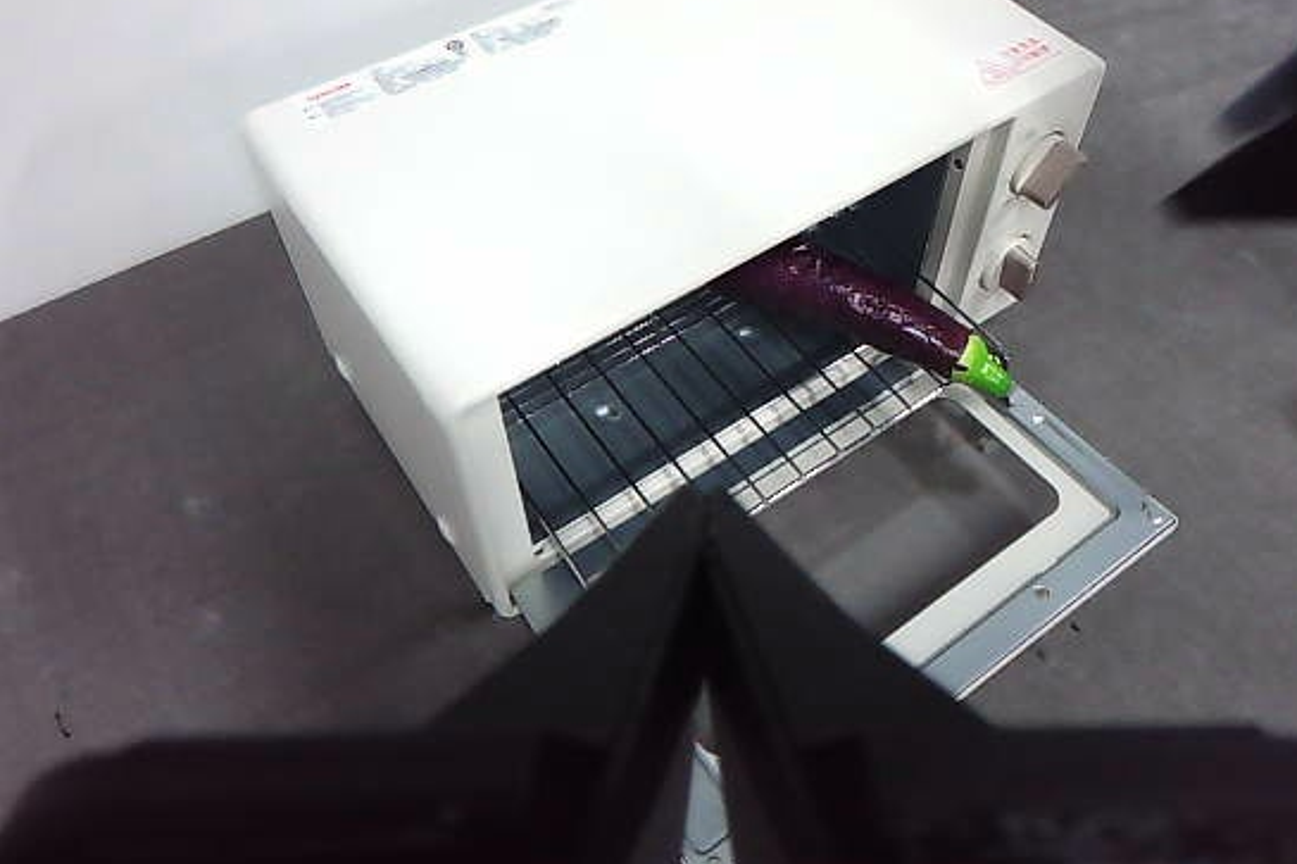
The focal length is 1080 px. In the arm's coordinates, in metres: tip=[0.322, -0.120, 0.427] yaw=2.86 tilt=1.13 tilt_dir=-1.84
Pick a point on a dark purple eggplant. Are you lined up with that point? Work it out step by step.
Dark purple eggplant: pixel (862, 303)
Going straight down, the gripper lands: below the picture
Error right in the picture ≈ 0.074 m
Error up in the picture ≈ 0.319 m
Picture right, in the arm's axes = (cos(yaw), sin(yaw)) = (cos(2.86), sin(2.86)) = (-0.961, 0.278)
Picture up, in the arm's axes = (-sin(yaw), cos(yaw)) = (-0.278, -0.961)
Move = error right × picture right + error up × picture up = 0.074 × (-0.961, 0.278) + 0.319 × (-0.278, -0.961) = (-0.160, -0.286) m
New position = tip + move = (0.322, -0.120) + (-0.160, -0.286) = (0.162, -0.406) m
Length of the move = √((-0.160)² + (-0.286)²) = 0.328 m
Lined up (within 0.02 m)? 0.328 ≥ 0.02, so no
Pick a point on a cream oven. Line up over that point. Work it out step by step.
Cream oven: pixel (638, 117)
Going straight down, the gripper lands: below the picture
Error right in the picture ≈ -0.034 m
Error up in the picture ≈ 0.345 m
Picture right, in the arm's axes = (cos(yaw), sin(yaw)) = (cos(2.86), sin(2.86)) = (-0.961, 0.278)
Picture up, in the arm's axes = (-sin(yaw), cos(yaw)) = (-0.278, -0.961)
Move = error right × picture right + error up × picture up = -0.034 × (-0.961, 0.278) + 0.345 × (-0.278, -0.961) = (-0.063, -0.341) m
New position = tip + move = (0.322, -0.120) + (-0.063, -0.341) = (0.259, -0.461) m
Length of the move = √((-0.063)² + (-0.341)²) = 0.347 m
Lined up already (within 0.02 m)? 0.347 ≥ 0.02, so no
